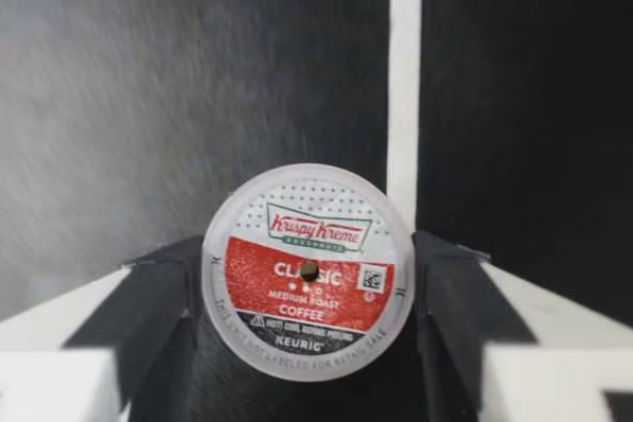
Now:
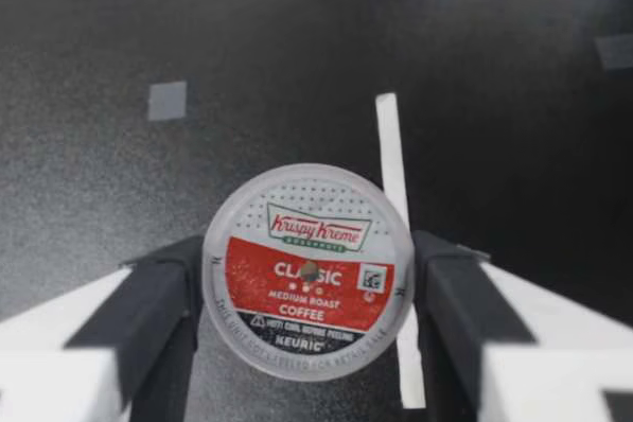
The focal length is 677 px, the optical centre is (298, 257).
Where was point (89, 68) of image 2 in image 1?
out of view
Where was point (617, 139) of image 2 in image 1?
out of view
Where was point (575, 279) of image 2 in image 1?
[628, 124]
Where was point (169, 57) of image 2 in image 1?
out of view
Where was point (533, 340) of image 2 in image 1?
on the gripper
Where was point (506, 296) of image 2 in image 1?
on the gripper
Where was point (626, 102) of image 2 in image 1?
out of view
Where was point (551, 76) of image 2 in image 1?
out of view
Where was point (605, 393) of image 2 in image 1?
on the gripper
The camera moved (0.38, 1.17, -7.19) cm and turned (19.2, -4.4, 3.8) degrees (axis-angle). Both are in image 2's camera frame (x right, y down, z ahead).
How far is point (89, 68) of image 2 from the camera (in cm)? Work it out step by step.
Same point in image 1: out of view, so can't triangulate
Depth by eye ≈ 35.2 cm
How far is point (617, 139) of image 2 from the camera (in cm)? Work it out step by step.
Same point in image 1: out of view, so can't triangulate
Depth by eye ≈ 29.2 cm
